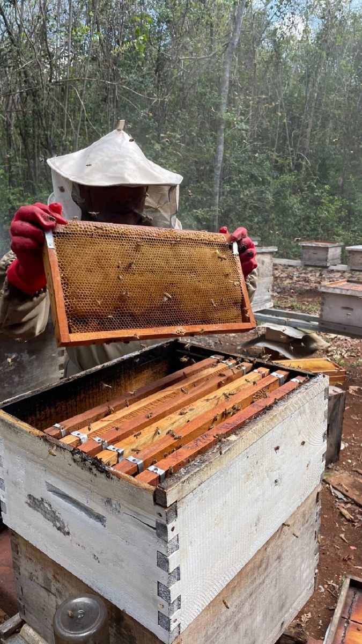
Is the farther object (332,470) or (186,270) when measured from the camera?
(332,470)

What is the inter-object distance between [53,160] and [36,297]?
0.94m

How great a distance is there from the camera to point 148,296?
157cm

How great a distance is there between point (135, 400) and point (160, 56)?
11365 mm

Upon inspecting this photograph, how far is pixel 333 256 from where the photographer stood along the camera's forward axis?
26.6 ft

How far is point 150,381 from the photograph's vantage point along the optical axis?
191 centimetres

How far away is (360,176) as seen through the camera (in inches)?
603

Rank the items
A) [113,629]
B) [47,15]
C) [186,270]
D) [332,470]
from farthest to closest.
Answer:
1. [47,15]
2. [332,470]
3. [186,270]
4. [113,629]

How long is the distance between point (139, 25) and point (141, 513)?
36.2 feet

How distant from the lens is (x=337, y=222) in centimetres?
1458

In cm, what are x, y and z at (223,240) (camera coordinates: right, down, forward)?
(19, -36, 185)

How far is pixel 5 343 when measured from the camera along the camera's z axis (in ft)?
8.77

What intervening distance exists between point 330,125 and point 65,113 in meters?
11.2

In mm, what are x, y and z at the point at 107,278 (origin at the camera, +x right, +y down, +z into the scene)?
(-259, -154, 1491)

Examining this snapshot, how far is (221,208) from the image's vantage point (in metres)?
13.3

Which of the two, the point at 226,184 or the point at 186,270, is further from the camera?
the point at 226,184

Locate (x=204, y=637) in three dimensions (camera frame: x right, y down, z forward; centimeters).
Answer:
(6, 84, 113)

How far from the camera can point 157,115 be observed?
439 inches

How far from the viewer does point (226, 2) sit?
1200 centimetres

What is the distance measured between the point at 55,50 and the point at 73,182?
24.8 ft

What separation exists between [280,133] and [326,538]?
1585 centimetres

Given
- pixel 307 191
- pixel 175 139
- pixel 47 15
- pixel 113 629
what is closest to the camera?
pixel 113 629

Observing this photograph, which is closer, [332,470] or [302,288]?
[332,470]
